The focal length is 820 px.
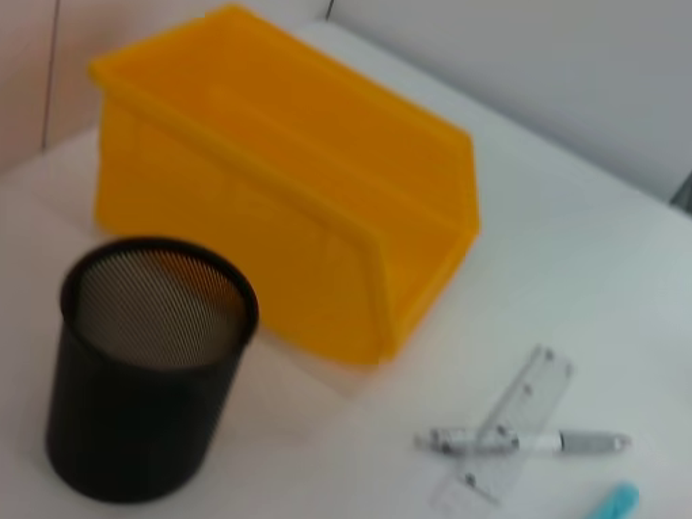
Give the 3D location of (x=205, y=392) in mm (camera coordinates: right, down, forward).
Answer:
(-58, 55, 346)

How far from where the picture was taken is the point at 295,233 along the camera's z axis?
436mm

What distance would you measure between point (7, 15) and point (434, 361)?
32.0 cm

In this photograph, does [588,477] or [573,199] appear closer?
[588,477]

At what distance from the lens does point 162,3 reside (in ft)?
1.950

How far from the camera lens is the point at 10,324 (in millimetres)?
443

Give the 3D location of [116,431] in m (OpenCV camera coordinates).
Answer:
(-0.096, 0.072, 0.352)

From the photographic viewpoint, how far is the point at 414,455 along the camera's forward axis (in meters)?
0.461

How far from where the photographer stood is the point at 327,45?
0.810 metres

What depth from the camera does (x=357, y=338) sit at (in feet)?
1.501

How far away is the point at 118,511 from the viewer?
1.268 feet

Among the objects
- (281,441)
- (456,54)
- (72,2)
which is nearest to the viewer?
(281,441)

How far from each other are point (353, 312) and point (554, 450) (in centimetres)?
15.5

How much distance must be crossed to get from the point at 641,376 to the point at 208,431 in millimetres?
327

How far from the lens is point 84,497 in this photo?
1.269 ft

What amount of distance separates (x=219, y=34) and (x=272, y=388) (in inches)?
9.19

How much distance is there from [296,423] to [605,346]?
0.251 metres

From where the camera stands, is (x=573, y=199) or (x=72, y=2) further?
(x=573, y=199)

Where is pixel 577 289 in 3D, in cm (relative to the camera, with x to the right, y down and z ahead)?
(17.6, 2.3, 62.7)

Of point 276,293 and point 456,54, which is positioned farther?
point 456,54

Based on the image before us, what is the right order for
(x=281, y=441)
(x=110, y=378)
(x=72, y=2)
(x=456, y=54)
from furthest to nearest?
(x=456, y=54) → (x=72, y=2) → (x=281, y=441) → (x=110, y=378)

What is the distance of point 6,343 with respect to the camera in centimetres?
43.4

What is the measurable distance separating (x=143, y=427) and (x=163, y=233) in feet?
0.542
